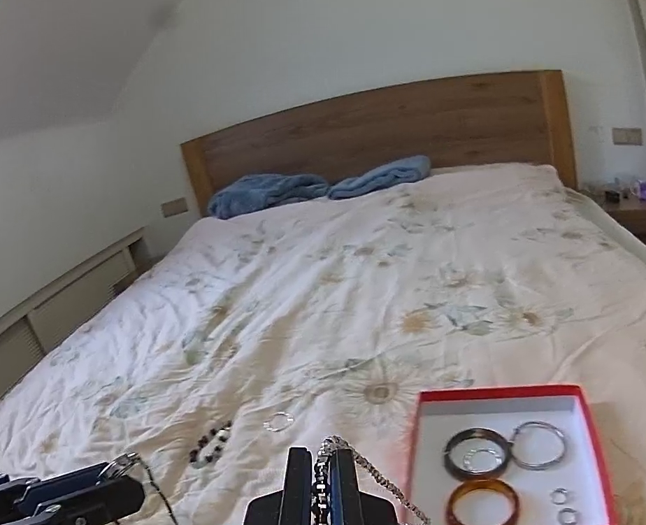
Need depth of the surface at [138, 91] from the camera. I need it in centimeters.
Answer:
The camera is 212.4 cm from the surface at [138, 91].
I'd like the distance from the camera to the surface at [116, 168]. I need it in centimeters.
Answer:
Somewhere near 225.8 cm.
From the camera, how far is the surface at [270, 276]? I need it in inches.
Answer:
46.6 in from the camera.
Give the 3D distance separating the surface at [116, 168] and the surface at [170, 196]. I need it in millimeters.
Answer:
I get 378 mm.
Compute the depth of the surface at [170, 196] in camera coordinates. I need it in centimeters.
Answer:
231.8 cm or so.
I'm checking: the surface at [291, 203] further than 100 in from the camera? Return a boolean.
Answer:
False
